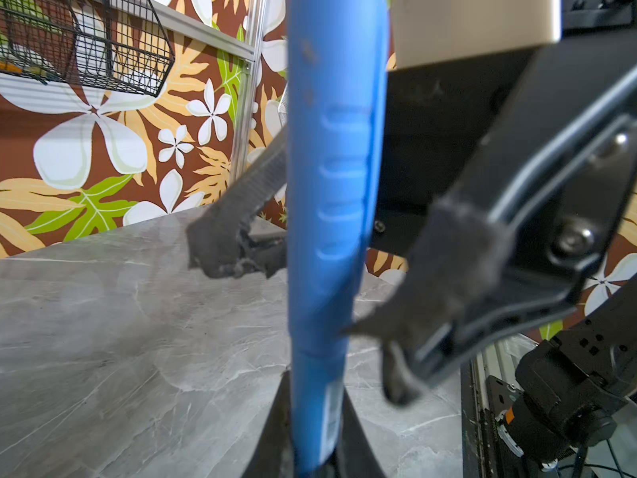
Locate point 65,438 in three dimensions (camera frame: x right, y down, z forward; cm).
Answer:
(-24.5, 18.0, 25.3)

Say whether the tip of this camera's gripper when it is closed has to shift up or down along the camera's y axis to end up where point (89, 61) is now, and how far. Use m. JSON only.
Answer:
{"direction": "up", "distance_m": 0.302}

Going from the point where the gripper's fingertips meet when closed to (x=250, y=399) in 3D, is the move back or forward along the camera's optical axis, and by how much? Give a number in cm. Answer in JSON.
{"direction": "forward", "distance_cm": 24.1}

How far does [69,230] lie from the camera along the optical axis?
0.483m

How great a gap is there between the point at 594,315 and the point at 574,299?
35.7 centimetres

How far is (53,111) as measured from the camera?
40.0cm

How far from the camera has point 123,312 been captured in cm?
38.7

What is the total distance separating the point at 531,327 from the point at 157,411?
362 millimetres

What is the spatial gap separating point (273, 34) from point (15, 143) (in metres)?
0.569

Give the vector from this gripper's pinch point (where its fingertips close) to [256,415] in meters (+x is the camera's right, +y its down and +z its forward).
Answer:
(-0.071, 0.148, 0.226)

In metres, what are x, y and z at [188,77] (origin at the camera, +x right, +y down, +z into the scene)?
(-0.288, -0.332, 0.579)

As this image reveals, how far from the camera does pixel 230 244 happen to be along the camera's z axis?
71mm

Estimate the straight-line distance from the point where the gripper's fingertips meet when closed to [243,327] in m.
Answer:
0.362

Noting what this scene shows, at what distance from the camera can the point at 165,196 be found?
25.14 inches

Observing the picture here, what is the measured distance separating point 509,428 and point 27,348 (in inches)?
24.33

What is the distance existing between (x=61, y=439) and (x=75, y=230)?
1.233ft

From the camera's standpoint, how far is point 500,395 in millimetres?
449

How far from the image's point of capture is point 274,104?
0.727 meters

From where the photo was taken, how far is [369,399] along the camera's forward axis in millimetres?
384

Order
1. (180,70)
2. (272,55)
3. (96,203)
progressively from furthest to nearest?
(272,55) → (180,70) → (96,203)

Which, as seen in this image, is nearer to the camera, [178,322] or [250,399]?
[250,399]

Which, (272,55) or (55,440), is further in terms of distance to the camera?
(272,55)

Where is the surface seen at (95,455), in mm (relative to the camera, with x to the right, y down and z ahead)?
(-212, 192, 249)

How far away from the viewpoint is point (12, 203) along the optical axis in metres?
0.399

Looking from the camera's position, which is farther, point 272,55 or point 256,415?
point 272,55

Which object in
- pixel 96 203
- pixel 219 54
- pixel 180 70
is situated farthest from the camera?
pixel 219 54

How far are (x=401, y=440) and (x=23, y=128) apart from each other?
26.28 inches
